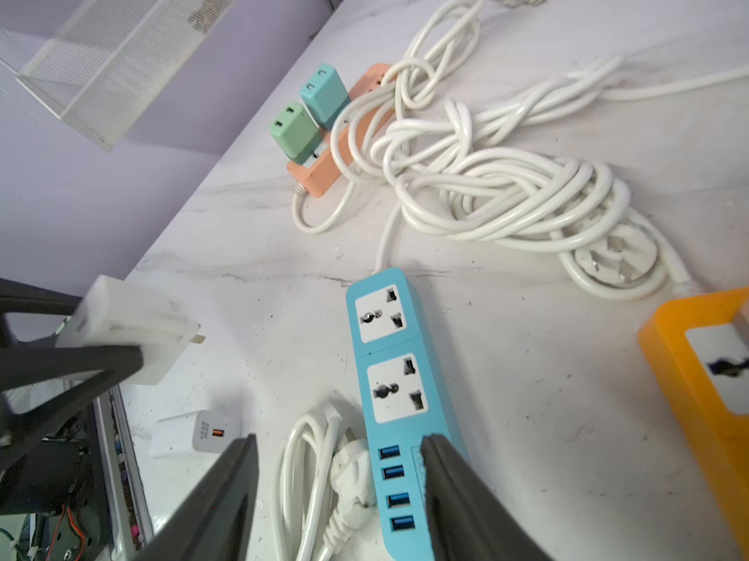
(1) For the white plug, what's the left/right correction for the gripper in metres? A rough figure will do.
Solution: Left 0.12 m.
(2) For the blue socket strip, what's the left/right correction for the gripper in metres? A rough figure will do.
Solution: Right 0.04 m.
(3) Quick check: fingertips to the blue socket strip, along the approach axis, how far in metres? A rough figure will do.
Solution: 0.09 m.
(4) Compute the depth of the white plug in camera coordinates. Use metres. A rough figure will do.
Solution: 0.18 m.
